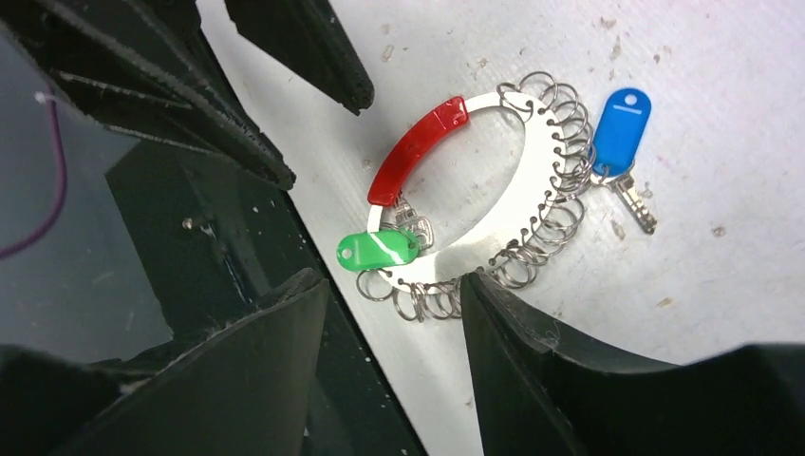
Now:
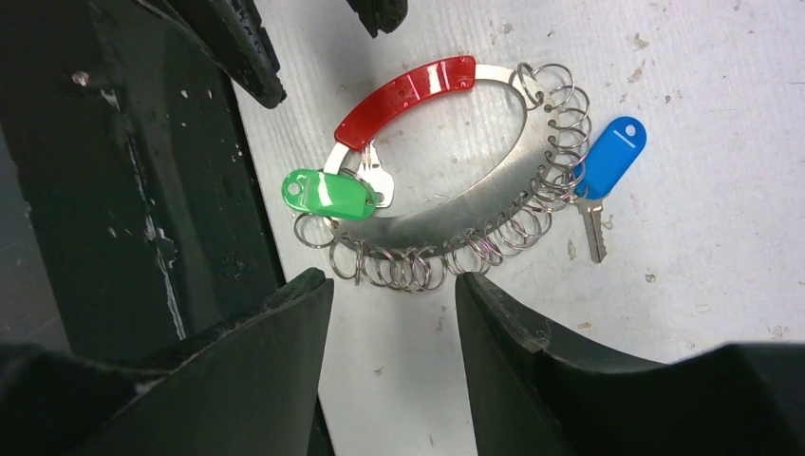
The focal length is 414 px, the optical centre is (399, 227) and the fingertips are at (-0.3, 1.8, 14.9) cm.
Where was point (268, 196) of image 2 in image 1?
[332, 268]
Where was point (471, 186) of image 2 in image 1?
[495, 203]
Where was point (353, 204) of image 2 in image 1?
[398, 251]
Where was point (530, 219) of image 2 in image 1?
[563, 214]
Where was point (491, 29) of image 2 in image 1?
[469, 69]
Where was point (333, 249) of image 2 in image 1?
[396, 296]
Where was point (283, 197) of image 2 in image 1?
[340, 263]
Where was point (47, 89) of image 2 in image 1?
[168, 238]
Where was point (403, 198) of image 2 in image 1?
[442, 233]
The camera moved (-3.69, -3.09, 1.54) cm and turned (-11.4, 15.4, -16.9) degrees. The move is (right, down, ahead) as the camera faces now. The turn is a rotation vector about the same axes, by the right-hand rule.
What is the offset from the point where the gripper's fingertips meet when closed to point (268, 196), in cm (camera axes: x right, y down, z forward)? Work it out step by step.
In image 1: (332, 268)
Lens distortion: small
With the camera's turn undone = (332, 268) rotated by (11.4, -15.4, 16.9) degrees = (213, 145)
Shift in x = 213 - 268 = -55 px
Pixels from centre = 213 - 399 = -186 px
Depth = (focal length * move right - pixels from centre * move ahead) / shift = (414 * (-3.69) - (-186) * 1.54) / (-55) = (-1527.66 - (-286.44)) / (-55) = -1241.22 / (-55) = 22.6 cm
Right of the camera = (x - centre x) * depth / focal length = (268 - 399) * 22.6 / 414 = -7.2 cm
Down from the camera = (y - centre y) * depth / focal length = (196 - 227) * 22.6 / 414 = -1.7 cm
From the fingertips = (right, down, depth) - fingertips = (-7.2, -1.7, 22.6) - (-0.3, 1.8, 14.9) = (-6.9, -3.5, 7.7) cm
Between the fingers? no
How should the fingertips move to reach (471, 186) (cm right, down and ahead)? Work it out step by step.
In image 1: (495, 203)
Lens distortion: small
With the camera's turn undone = (495, 203) rotated by (11.4, -15.4, 16.9) degrees = (399, 134)
Shift in x = 399 - 471 = -72 px
Pixels from centre = 399 - 399 = 0 px
Depth = (focal length * move right - pixels from centre * move ahead) / shift = (414 * (-3.69) - 0 * 1.54) / (-72) = (-1527.66 - 0) / (-72) = -1527.66 / (-72) = 21.2 cm
Right of the camera = (x - centre x) * depth / focal length = (471 - 399) * 21.2 / 414 = 3.7 cm
Down from the camera = (y - centre y) * depth / focal length = (186 - 227) * 21.2 / 414 = -2.1 cm
From the fingertips = (right, down, depth) - fingertips = (3.7, -2.1, 21.2) - (-0.3, 1.8, 14.9) = (4.0, -3.9, 6.3) cm
Between the fingers? no
